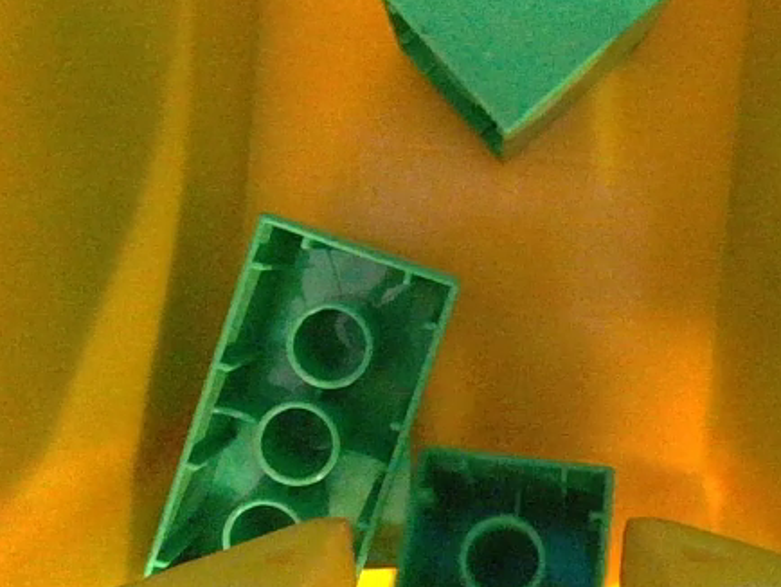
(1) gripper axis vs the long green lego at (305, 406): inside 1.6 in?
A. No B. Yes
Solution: B.
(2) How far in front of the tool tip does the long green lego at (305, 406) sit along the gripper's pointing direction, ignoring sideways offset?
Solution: 0.019 m
